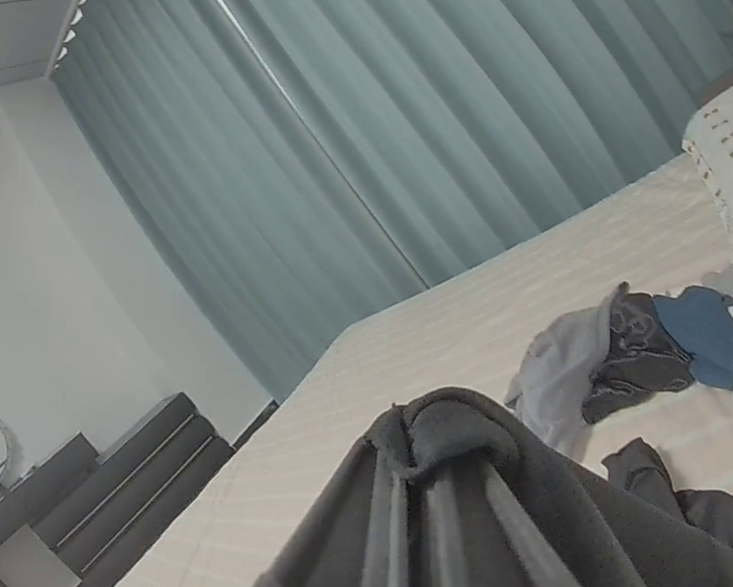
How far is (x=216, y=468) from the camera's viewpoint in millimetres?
2795

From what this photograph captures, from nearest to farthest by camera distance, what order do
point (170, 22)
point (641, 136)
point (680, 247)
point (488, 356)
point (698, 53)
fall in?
point (680, 247) < point (488, 356) < point (698, 53) < point (641, 136) < point (170, 22)

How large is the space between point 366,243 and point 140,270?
164.8 cm

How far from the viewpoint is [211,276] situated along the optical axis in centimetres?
281.4

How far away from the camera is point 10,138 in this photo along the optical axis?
2481 millimetres

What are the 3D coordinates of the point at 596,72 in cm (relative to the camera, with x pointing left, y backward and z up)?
(-78.9, -130.2, 72.8)

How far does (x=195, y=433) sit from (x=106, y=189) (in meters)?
1.688

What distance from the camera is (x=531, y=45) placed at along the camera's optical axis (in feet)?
4.427

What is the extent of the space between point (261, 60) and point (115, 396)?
7.405 feet

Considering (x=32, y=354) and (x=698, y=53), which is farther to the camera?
(x=32, y=354)

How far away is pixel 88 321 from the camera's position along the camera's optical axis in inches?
110.05

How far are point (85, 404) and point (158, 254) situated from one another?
1079mm

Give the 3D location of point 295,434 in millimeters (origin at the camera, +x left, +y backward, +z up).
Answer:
(210, -1361, -423)

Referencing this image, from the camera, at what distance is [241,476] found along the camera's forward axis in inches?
52.78

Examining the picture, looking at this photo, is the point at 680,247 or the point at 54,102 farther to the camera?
the point at 54,102

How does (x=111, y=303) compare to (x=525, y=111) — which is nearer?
(x=525, y=111)

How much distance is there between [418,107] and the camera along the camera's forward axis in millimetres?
1661

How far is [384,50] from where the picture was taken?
1.592 meters

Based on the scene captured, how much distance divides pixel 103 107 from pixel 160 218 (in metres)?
0.815

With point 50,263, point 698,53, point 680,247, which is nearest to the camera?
point 680,247

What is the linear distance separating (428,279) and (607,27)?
4.215ft

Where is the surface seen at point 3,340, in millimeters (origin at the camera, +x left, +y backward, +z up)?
(2213, -2409, -384)

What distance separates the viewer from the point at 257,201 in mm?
2305
